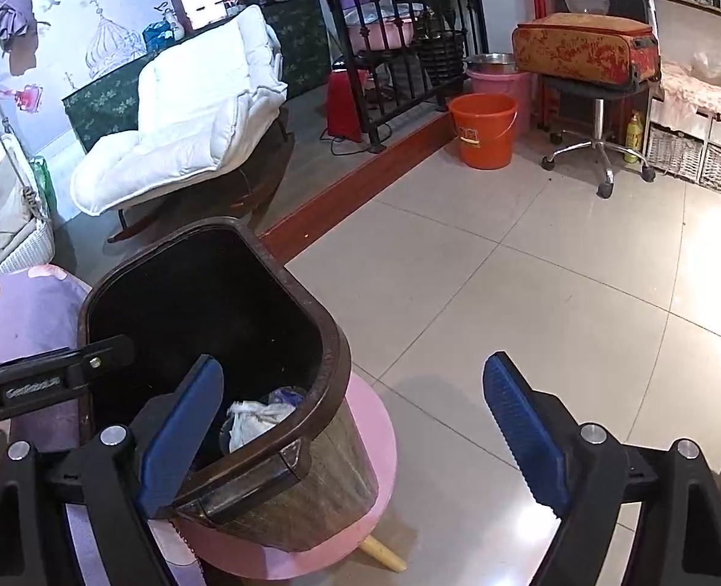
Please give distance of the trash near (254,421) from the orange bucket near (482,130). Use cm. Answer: about 131 centimetres
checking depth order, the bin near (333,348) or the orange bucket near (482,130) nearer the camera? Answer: the bin
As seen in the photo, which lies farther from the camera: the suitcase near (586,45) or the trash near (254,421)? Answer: the suitcase
